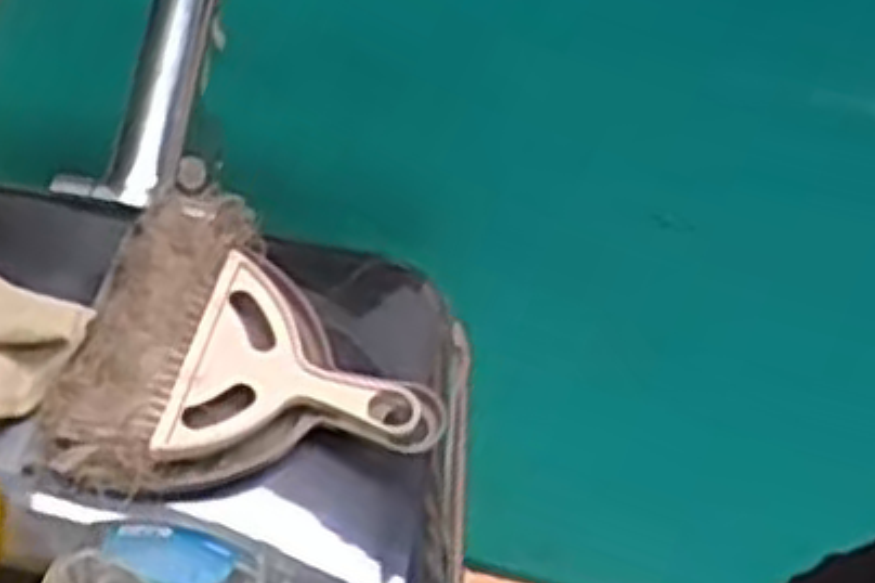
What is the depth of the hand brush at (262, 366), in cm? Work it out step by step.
Edge pixels: (38, 409), (445, 409)
Real size across the view ≈ 20.7 cm
Size in pixels = 445 − 38 = 407 px
Focal length ≈ 1370 px
Depth = focal length × real size ÷ size in pixels = 1370 × 20.7 ÷ 407 = 69.7 cm
